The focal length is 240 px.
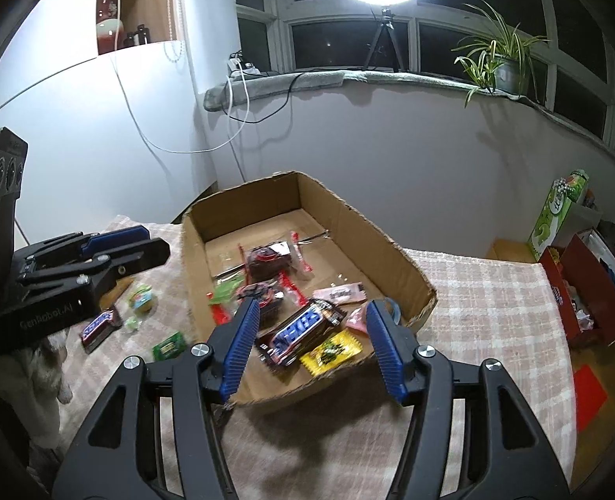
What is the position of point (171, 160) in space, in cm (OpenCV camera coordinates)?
(-38.5, -24.9, 57.1)

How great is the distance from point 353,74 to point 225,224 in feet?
1.453

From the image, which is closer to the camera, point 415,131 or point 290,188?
point 290,188

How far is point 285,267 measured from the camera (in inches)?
9.93

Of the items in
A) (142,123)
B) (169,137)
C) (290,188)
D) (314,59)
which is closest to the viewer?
(290,188)

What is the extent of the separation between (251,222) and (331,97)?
0.399 metres

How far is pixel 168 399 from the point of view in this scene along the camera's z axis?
0.164 m

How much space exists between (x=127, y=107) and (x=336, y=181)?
23.69 inches

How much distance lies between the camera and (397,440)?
130mm

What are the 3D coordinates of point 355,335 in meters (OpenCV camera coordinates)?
(0.041, 0.074, 0.197)

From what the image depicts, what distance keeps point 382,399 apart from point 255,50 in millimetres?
1365

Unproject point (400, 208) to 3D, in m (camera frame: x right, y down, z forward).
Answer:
(0.264, -0.119, 0.648)

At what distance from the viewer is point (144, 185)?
0.500 meters

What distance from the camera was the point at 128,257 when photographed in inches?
4.37

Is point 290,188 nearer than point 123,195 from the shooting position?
Yes

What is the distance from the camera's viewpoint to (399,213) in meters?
0.658

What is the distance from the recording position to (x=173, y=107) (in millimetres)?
515

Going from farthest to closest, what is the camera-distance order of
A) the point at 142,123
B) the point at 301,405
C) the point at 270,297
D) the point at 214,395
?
1. the point at 142,123
2. the point at 270,297
3. the point at 301,405
4. the point at 214,395

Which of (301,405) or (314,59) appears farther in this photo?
(314,59)

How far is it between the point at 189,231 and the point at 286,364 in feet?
0.616

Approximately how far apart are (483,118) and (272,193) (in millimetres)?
536

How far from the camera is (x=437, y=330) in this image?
19.5 cm

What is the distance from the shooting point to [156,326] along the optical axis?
0.738 feet
